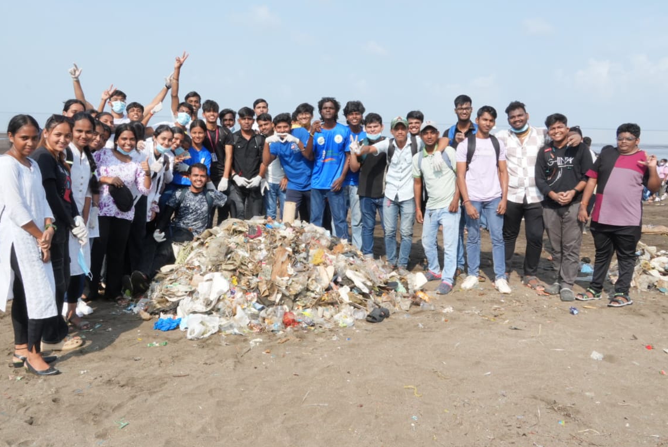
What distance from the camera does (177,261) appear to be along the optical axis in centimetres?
610

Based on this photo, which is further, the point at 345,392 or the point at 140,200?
the point at 140,200

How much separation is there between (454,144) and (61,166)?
14.9ft

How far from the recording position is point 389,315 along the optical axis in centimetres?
545

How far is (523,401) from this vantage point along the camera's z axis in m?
3.57

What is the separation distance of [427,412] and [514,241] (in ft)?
11.7

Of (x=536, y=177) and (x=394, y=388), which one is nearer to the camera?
(x=394, y=388)

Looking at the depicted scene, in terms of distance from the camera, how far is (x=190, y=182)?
6.44 m

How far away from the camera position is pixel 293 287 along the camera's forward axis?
532 cm

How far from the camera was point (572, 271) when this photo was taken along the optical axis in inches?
237

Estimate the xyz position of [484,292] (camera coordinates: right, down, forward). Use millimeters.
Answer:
(1869, 855, 6249)

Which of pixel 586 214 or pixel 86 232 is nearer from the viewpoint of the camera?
pixel 86 232

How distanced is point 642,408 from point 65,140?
4.76 metres

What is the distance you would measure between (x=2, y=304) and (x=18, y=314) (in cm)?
16

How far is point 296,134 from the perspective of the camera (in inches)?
273

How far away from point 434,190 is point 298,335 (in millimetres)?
2595

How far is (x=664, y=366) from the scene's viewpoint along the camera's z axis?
4.22 meters

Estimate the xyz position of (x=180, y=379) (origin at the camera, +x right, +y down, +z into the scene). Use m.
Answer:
(-1.22, 1.23, 3.92)

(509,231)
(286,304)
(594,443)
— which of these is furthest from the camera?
(509,231)

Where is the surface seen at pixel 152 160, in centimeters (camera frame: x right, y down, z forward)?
(-207, -72, 562)

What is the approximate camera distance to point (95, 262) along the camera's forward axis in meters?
5.35

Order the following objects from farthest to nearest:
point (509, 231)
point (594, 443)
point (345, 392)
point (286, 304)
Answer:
1. point (509, 231)
2. point (286, 304)
3. point (345, 392)
4. point (594, 443)

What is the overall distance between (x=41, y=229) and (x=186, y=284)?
6.43ft
